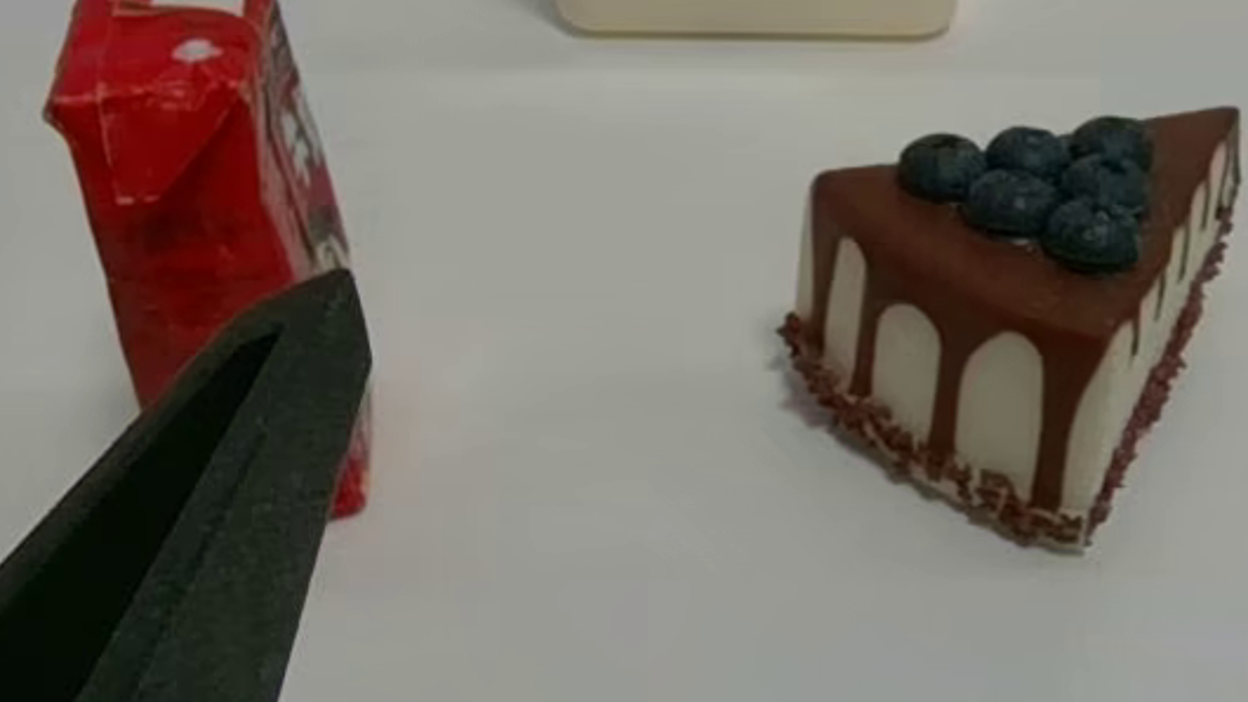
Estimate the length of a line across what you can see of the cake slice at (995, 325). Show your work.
Real span ≈ 6.9 cm
Opposite edges: (957, 503), (1039, 128)
Apparent span = √((1039 − 957)² + (503 − 128)²) = 384 px
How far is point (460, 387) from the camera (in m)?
0.308
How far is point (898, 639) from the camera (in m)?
0.255
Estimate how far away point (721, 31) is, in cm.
42.1
